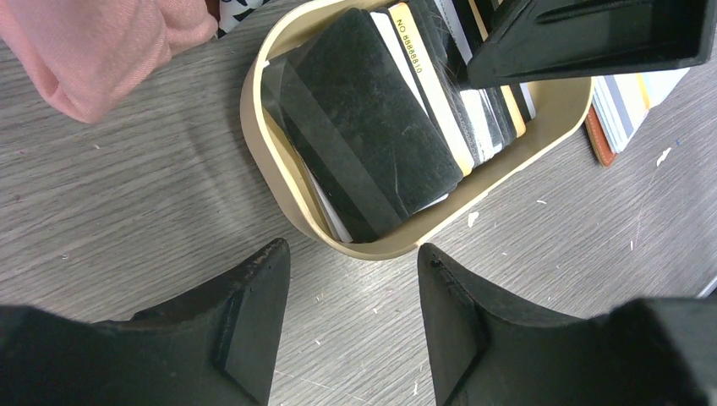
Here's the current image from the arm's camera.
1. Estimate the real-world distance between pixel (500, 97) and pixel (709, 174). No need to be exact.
13 in
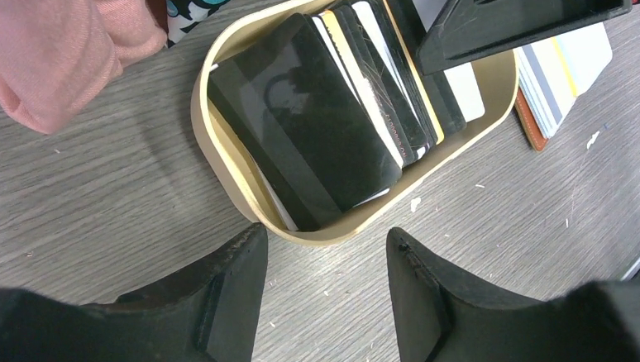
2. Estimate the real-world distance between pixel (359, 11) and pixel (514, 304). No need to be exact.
6 in
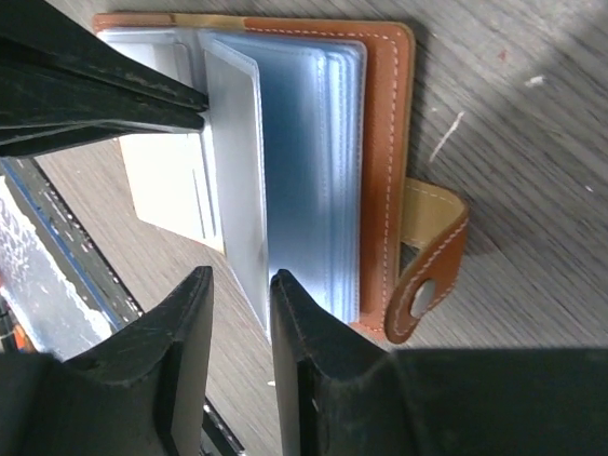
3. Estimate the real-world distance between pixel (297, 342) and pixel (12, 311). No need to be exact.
39 in
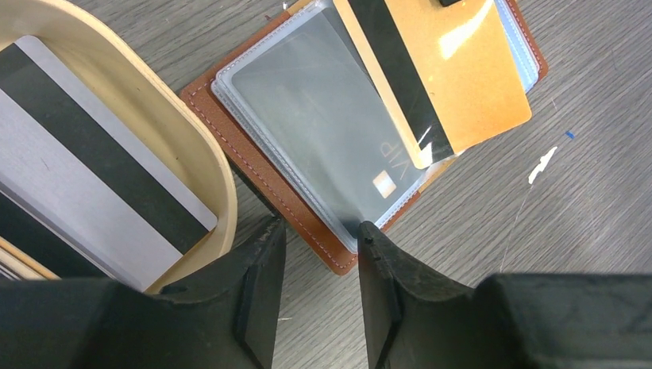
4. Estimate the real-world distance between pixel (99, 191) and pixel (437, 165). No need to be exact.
6 in
